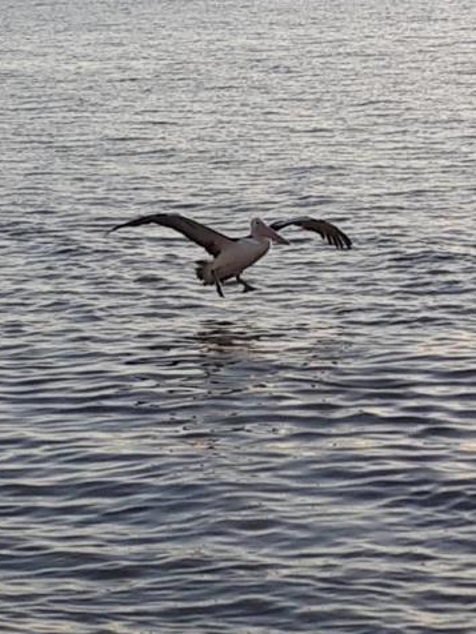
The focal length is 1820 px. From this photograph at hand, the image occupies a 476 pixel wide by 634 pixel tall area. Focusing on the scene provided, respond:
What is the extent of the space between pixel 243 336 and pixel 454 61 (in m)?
47.8

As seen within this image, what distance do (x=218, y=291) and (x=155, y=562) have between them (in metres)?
11.3

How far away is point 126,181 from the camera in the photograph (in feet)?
132

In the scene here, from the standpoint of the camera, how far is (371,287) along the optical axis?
2775 centimetres

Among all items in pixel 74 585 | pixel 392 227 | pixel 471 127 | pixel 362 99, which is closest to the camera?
pixel 74 585

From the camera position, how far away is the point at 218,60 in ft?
249

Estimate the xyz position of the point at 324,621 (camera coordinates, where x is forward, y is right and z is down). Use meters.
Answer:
(14.47, 0.69, 2.42)

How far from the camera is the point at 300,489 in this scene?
18068 millimetres

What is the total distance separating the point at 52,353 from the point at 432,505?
8.08m

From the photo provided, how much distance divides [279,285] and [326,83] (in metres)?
35.9

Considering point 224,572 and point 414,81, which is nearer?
point 224,572

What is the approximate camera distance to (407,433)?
19719 mm

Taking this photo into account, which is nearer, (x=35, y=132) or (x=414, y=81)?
(x=35, y=132)

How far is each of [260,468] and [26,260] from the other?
502 inches

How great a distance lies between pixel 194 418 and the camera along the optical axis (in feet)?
68.4

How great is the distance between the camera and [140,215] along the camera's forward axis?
35727 mm

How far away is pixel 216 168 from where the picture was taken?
42.1 m

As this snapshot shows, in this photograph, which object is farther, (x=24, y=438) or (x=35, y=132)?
(x=35, y=132)

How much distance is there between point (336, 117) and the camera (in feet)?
171

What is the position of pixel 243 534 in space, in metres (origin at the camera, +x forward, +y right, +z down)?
(16.73, 0.05, 2.00)

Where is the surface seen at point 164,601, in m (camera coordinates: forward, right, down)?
(15.01, -0.61, 2.35)

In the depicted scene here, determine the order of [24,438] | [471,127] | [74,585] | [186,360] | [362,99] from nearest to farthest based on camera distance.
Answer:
[74,585] → [24,438] → [186,360] → [471,127] → [362,99]

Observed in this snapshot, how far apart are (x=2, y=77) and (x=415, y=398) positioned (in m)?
51.9
